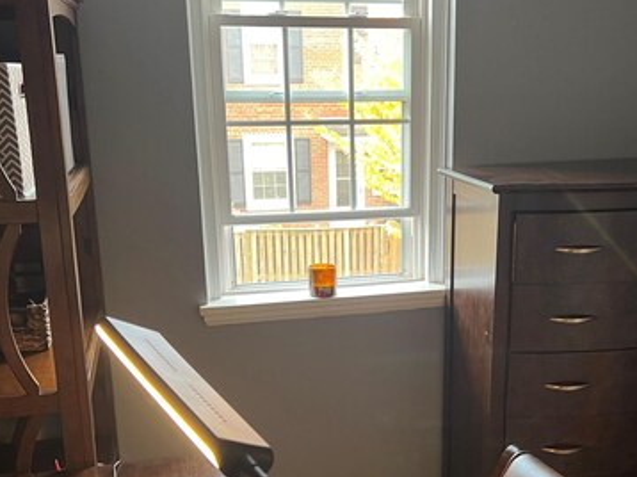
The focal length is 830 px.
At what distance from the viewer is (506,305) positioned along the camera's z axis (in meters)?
2.34

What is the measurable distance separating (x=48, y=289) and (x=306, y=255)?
3.71 ft

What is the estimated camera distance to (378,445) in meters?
2.85

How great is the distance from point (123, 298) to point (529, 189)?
4.11ft

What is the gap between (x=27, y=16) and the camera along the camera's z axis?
1726 millimetres

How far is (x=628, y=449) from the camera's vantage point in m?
2.44

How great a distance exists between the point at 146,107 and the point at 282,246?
622mm

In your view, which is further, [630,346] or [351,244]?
[351,244]

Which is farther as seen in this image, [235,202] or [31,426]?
[235,202]

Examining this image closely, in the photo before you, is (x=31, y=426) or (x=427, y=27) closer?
(x=31, y=426)

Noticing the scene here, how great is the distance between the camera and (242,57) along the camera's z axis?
264 centimetres

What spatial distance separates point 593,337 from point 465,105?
85cm

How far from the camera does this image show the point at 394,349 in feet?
9.19

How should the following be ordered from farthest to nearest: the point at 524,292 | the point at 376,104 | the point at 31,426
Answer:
the point at 376,104
the point at 524,292
the point at 31,426

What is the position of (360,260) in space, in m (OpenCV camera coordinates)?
(0.14, 0.08, 2.85)

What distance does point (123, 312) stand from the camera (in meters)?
2.59

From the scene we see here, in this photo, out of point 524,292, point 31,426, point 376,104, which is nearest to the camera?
point 31,426

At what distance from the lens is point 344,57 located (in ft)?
8.86

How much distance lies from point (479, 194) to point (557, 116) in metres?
0.56

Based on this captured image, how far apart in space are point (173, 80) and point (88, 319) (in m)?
0.73

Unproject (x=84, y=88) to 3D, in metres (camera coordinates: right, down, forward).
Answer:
(-0.65, -0.42, 2.46)

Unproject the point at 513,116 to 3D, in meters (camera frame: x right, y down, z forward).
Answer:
(0.64, -0.40, 2.72)

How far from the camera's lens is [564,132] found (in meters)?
2.77
